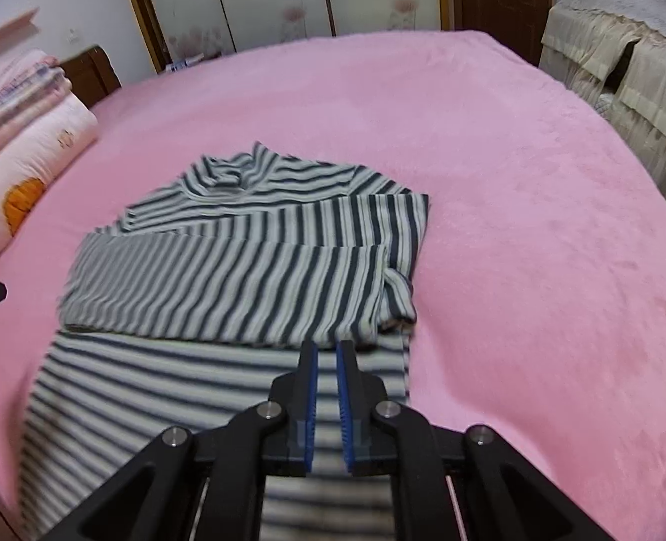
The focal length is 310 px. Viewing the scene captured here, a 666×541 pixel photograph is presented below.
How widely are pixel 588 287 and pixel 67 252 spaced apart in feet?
2.402

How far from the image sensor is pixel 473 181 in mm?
327

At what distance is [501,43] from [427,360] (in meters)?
2.861

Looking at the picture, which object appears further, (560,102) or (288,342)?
(560,102)

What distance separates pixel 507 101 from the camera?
18.01 inches

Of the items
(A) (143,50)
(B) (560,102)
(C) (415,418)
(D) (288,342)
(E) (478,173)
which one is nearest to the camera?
(C) (415,418)

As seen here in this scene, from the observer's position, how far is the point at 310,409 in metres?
0.083

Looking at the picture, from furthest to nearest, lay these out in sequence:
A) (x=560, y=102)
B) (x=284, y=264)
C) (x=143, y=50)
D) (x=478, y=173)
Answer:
(x=143, y=50) > (x=560, y=102) > (x=478, y=173) > (x=284, y=264)

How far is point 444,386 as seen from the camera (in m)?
0.205

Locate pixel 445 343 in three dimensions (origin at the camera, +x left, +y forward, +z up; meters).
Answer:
(-0.088, 0.224, -0.057)

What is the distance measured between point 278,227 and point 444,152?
0.240 metres

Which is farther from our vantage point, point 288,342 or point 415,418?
point 288,342

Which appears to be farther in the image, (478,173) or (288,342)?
(478,173)

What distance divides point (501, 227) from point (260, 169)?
0.303 meters

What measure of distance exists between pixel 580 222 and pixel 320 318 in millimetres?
306

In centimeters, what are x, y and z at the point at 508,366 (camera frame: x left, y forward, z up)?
(-13.6, 20.1, -7.4)

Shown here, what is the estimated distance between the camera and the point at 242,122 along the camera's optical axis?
0.540m

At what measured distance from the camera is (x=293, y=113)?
519 millimetres

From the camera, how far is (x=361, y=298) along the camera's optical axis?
0.248 metres

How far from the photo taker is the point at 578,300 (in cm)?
21.3

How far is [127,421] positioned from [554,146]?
631mm

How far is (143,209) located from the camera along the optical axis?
0.398m

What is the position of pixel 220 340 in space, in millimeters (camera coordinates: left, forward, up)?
(95, 243, -59)
